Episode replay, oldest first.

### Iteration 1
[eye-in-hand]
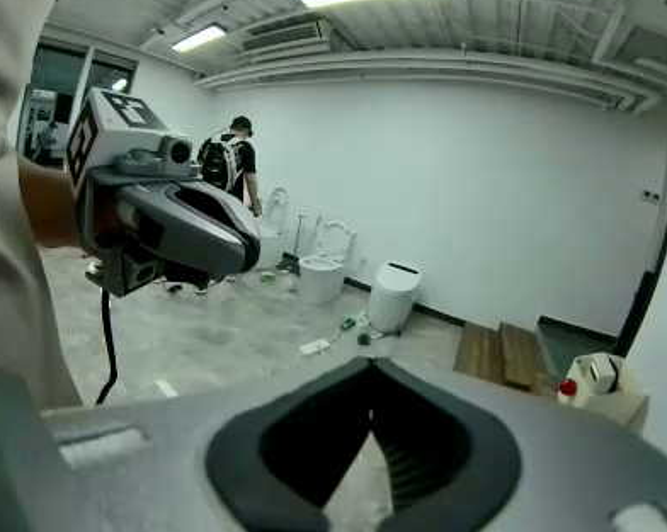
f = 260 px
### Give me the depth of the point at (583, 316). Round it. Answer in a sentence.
I'd estimate 176 cm.

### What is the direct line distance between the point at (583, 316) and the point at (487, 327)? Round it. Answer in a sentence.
They're about 96 cm apart.

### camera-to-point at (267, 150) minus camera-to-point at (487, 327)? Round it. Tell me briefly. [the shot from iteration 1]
117 cm behind.


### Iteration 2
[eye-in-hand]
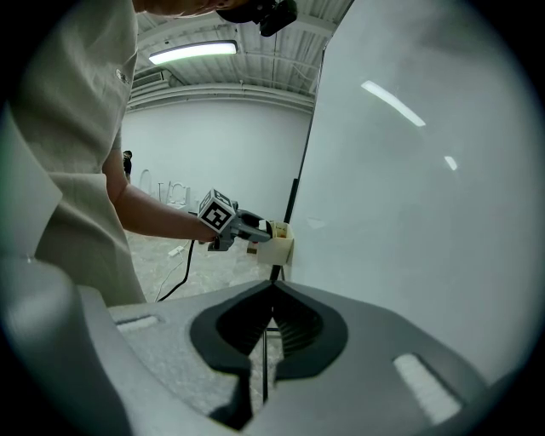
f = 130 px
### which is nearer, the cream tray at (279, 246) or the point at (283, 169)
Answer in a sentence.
The cream tray at (279, 246) is nearer.

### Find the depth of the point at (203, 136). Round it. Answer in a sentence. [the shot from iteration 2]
It's about 206 cm away.

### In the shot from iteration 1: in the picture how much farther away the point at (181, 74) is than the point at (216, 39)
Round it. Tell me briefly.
91 cm.


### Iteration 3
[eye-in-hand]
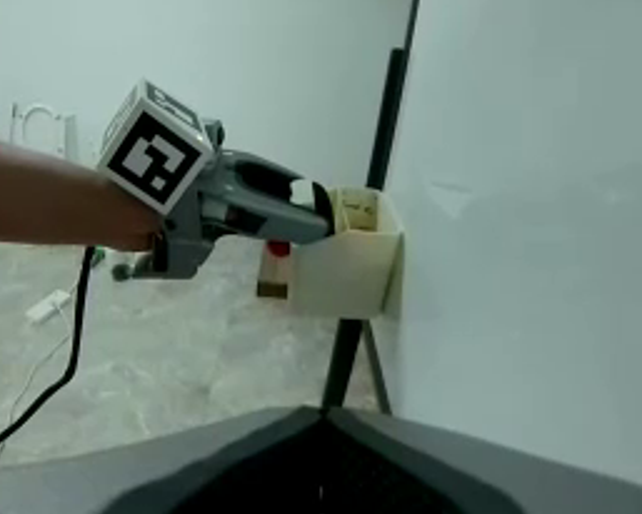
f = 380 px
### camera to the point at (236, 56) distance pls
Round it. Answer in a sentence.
It's about 216 cm away.

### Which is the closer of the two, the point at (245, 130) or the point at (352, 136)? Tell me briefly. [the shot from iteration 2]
Closer: the point at (352, 136)

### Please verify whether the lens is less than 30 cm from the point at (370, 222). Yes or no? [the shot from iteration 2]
yes

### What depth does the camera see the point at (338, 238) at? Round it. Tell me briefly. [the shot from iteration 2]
About 17 cm from the camera.

